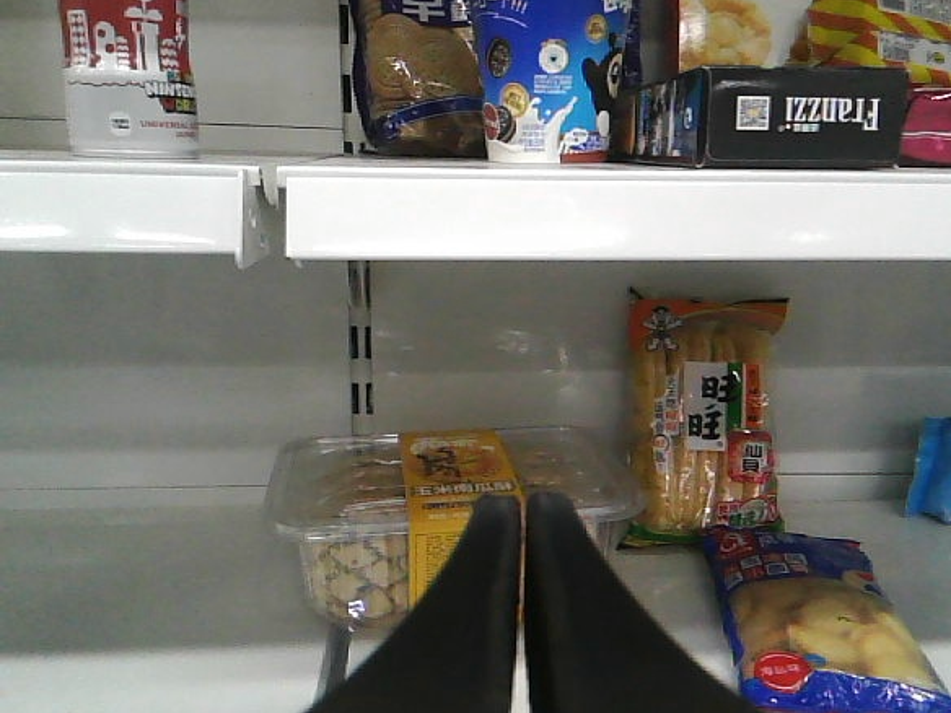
to point at the red label at (784,671) how must the gripper move in left right and up down
Answer in cm. Answer: Right: 14.4 cm, down: 24.6 cm
If you want to line up with the yellow label at (450,468), is it a left or a right move? Answer: Left
In gripper-forward terms, how far away is the red label at (784,671) from the tips in cm? Answer: 24.3 cm
How far is it, along the gripper's heading, from the fingertips to the yellow label at (450,468) in cm? Answer: 37.9 cm
